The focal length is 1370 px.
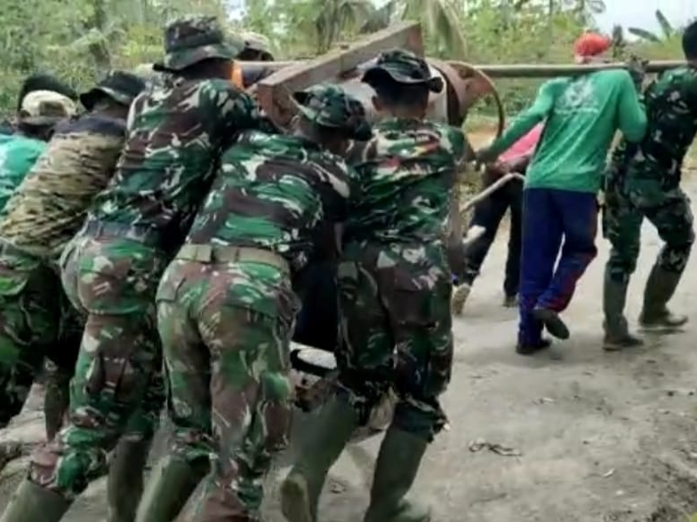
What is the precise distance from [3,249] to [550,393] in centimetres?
300

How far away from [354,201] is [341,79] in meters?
0.99

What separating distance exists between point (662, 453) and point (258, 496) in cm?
223

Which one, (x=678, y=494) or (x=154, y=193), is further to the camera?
(x=678, y=494)

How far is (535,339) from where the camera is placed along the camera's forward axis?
7.51m

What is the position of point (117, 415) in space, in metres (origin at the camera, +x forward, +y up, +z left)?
(4.62, -0.53, 0.79)

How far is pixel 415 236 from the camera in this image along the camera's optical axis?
5024 millimetres

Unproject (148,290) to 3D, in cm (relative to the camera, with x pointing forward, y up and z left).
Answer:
(461, -10, 68)

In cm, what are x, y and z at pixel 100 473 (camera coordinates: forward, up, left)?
(477, -75, 87)

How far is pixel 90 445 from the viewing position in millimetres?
4572

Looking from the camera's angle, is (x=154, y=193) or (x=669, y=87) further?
(x=669, y=87)

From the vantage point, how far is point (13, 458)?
6093 mm

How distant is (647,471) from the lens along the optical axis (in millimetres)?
5702

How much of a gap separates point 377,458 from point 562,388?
1886 millimetres

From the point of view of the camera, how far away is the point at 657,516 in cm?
531

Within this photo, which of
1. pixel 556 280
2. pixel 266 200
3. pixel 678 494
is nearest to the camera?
pixel 266 200

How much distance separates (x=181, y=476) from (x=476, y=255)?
4.55m

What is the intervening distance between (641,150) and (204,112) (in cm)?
336

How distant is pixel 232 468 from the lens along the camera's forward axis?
4325mm

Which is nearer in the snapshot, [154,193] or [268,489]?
[154,193]

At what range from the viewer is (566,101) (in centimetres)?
711

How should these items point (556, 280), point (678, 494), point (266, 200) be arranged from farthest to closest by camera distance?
1. point (556, 280)
2. point (678, 494)
3. point (266, 200)

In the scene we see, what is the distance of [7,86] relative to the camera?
21.0 meters
